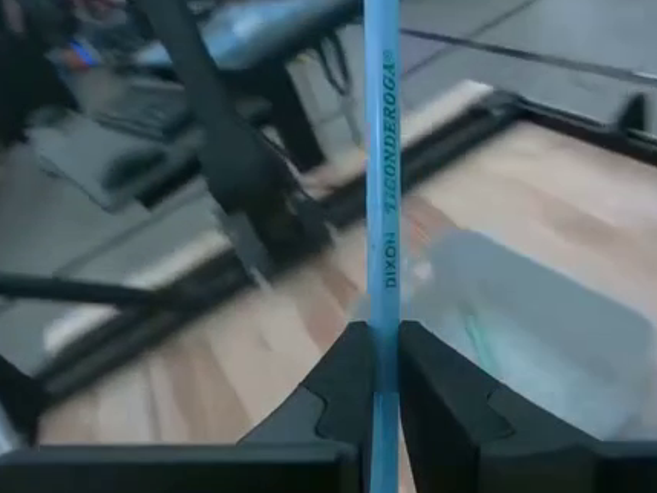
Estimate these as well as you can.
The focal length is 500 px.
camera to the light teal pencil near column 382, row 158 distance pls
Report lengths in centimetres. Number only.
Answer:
9.8
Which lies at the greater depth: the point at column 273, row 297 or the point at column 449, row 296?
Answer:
point at column 273, row 297
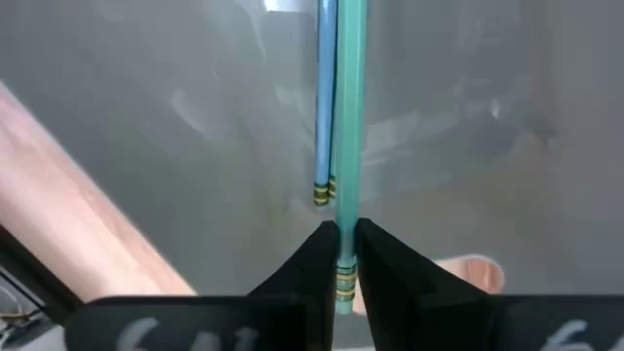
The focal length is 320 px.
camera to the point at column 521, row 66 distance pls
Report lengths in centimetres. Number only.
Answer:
12.7
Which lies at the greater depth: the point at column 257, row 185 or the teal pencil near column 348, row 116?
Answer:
point at column 257, row 185
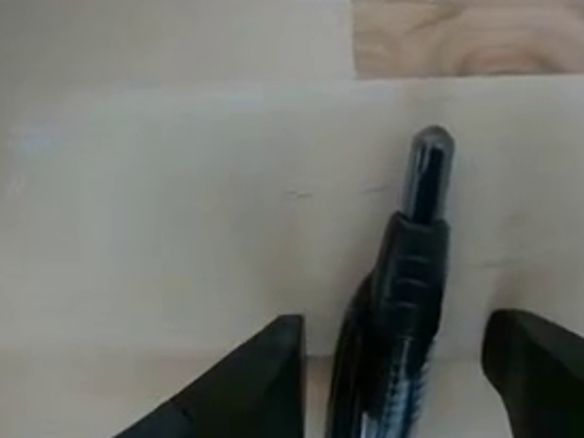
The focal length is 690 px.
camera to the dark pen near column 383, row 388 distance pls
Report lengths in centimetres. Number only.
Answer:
10.2
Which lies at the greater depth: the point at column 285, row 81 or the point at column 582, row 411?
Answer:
point at column 285, row 81
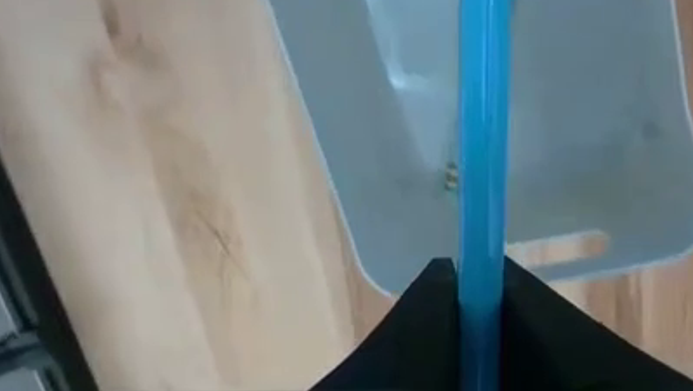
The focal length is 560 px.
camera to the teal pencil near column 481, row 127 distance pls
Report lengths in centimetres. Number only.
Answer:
7.7
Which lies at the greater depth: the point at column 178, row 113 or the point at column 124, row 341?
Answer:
point at column 124, row 341
